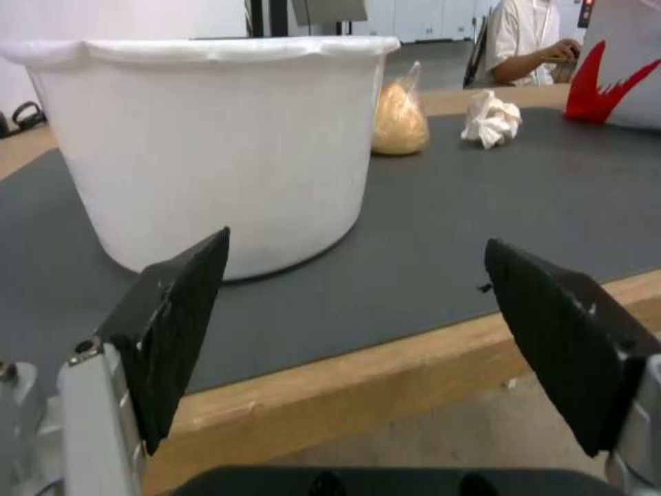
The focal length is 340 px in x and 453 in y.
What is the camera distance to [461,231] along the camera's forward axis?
0.776ft

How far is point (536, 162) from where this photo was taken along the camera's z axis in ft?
1.16

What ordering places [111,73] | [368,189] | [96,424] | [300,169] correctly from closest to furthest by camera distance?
[96,424]
[111,73]
[300,169]
[368,189]

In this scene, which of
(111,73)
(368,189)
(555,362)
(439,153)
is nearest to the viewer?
(555,362)

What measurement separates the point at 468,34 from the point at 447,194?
329.7cm

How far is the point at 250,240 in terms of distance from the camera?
169mm

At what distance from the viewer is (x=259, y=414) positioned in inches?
5.06

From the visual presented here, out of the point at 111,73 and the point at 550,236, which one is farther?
the point at 550,236

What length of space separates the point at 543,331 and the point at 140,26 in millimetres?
763

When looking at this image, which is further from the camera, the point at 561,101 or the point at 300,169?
the point at 561,101

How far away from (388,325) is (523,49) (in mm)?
2306

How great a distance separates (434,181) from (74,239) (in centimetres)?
28.9

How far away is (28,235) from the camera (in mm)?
228

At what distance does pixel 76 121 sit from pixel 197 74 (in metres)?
0.07

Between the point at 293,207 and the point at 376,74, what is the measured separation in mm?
71

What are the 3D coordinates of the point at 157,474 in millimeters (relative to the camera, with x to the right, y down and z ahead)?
(-64, 62, 122)

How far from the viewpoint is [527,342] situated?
10.4 centimetres

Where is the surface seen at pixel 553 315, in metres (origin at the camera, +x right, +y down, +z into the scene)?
(0.062, 0.014, 0.092)

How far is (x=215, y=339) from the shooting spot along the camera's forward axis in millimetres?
153

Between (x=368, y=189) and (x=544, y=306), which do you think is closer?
(x=544, y=306)

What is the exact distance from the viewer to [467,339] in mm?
155

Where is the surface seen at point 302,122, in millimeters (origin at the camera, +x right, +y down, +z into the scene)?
(-12, -44, 152)

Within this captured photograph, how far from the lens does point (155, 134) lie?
14.1cm
